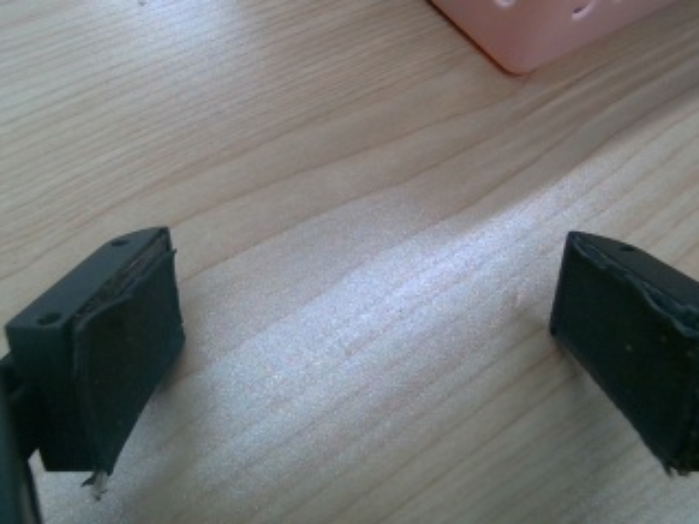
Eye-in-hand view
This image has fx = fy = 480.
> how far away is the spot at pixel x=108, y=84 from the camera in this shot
13.0 cm from the camera.
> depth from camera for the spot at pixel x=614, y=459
It's about 10.0 cm away.
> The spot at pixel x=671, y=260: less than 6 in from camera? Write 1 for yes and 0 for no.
1
